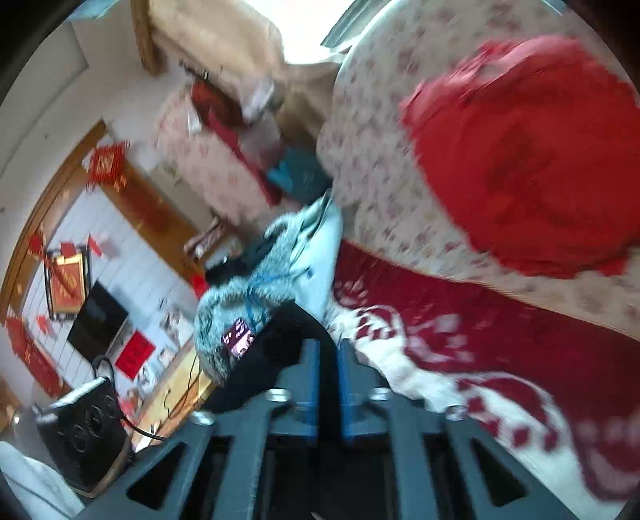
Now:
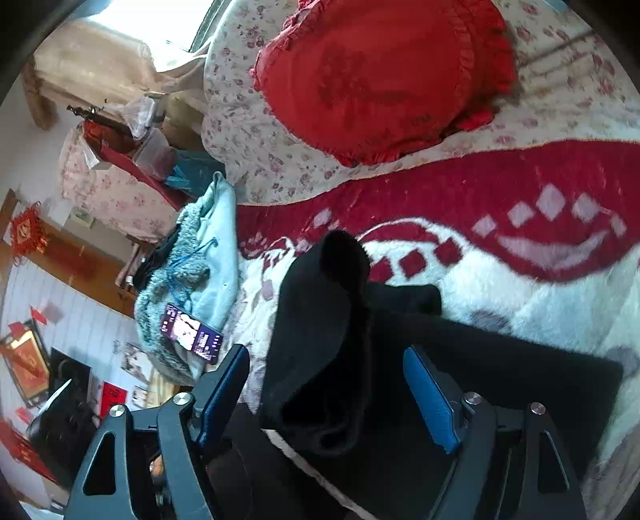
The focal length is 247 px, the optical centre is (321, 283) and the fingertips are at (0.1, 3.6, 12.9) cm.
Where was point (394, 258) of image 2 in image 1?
[506, 422]
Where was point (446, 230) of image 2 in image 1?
[559, 416]
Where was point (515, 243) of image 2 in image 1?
[597, 456]
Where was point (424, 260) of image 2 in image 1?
[528, 438]
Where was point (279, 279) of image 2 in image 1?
[378, 363]
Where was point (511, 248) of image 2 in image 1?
[591, 459]
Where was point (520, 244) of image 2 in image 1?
[599, 459]
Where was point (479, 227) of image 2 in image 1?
[582, 428]
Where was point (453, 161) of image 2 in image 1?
[590, 330]
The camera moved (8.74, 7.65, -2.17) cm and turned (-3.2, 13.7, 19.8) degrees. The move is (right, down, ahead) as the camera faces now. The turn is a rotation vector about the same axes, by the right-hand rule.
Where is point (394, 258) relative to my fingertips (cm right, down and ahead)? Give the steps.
In image 1: (506, 422)
Lens distortion: too large to triangulate
Depth by eye ≈ 20.2 cm
Right of the camera = (x − centre x) × depth ÷ focal length = (394 − 321) × 20.2 ÷ 247 = 6.0 cm
Down from the camera = (y − centre y) × depth ÷ focal length = (258 − 283) × 20.2 ÷ 247 = -2.0 cm
From the fingertips = (right, down, depth) − fingertips = (6.0, -2.0, 20.2) − (0.1, 3.6, 12.9) = (5.9, -5.6, 7.3) cm
Is that point where the fingertips would close? no
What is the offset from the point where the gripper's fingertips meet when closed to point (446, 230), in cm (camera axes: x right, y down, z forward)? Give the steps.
In image 1: (559, 416)
Lens distortion: too large to triangulate
Depth by eye ≈ 17.3 cm
Right of the camera ≈ 9.8 cm
Down from the camera ≈ -4.2 cm
From the fingertips = (right, down, depth) − fingertips = (9.8, -4.2, 17.3) − (0.1, 3.6, 12.9) = (9.7, -7.8, 4.4) cm
Is that point where the fingertips would close? no
